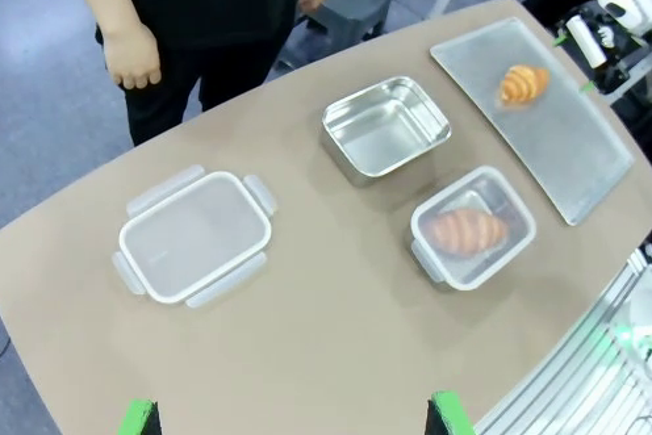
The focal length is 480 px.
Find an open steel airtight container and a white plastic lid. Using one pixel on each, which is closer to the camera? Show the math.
Open steel airtight container: at (387, 126), depth ≈ 72.4 cm
White plastic lid: at (193, 234), depth ≈ 62.2 cm
Compare the depths: 62.2 < 72.4
Closer to the camera: white plastic lid
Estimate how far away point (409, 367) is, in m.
0.626
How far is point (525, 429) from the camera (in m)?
0.766
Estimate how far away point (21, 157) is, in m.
1.533
